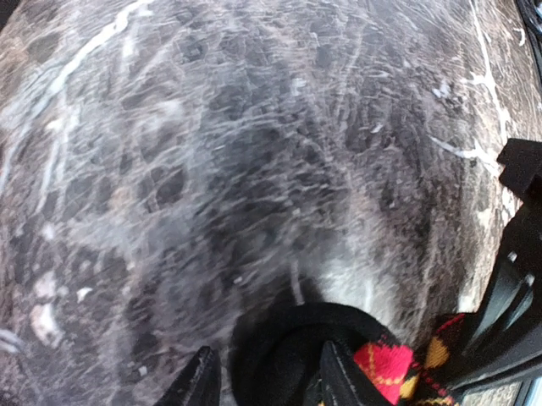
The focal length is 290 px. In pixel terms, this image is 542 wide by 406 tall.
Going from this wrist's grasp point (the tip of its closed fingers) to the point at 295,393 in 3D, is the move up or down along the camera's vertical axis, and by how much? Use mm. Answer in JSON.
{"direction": "down", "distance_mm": 19}

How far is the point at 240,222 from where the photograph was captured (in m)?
0.103

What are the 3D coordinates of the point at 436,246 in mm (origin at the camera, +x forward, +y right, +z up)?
(126, 86, -21)

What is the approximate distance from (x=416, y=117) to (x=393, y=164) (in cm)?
3.2

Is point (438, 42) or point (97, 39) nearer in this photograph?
point (97, 39)

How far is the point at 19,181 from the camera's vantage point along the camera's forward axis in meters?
0.082

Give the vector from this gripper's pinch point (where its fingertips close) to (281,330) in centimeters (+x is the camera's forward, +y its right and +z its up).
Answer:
(0.7, 0.4, 0.8)

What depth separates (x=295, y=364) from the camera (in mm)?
97

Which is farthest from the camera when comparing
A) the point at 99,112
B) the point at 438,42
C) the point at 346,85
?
the point at 438,42

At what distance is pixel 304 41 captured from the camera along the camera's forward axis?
116 millimetres

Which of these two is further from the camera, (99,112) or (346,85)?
(346,85)

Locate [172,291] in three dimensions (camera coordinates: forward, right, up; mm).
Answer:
(95, -32, -30)

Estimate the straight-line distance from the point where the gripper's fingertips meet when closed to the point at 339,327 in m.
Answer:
0.028

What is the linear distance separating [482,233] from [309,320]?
0.121 meters

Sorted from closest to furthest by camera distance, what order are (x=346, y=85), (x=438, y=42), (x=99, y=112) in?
(x=99, y=112), (x=346, y=85), (x=438, y=42)

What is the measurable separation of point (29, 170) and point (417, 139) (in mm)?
171

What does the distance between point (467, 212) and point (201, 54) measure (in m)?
0.156

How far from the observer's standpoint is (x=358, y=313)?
0.336 feet

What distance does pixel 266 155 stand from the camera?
0.351 feet

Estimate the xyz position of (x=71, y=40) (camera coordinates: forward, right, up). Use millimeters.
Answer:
(90, -81, 69)

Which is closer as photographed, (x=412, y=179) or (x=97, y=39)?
(x=97, y=39)

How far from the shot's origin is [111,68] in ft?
0.308

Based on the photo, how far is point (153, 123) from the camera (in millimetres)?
97

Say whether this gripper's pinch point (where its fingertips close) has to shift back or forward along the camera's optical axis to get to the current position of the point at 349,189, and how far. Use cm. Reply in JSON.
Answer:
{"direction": "forward", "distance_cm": 2.3}

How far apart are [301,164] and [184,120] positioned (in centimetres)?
4.7

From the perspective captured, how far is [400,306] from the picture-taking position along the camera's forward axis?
118 millimetres

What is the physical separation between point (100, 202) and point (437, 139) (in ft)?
0.518
